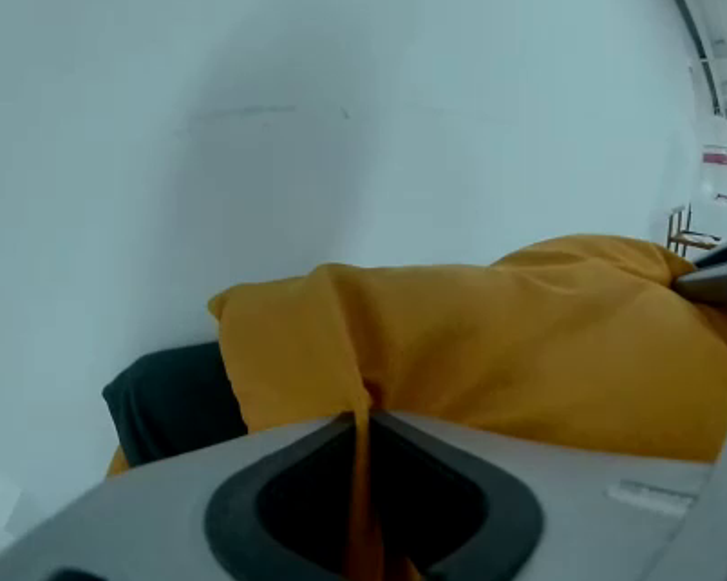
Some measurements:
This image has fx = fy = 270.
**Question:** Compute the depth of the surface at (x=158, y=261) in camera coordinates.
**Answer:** Looks like 279 millimeters.

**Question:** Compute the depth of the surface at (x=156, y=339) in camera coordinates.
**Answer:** Looks like 299 millimeters.

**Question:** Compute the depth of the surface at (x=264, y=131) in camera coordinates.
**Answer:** Looks like 287 millimeters.

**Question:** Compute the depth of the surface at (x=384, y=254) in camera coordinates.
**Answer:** Looks like 393 millimeters.

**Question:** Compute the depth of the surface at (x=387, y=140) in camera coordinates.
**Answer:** Looks like 349 millimeters.

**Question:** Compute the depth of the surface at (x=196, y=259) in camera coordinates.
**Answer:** Looks like 297 millimeters.

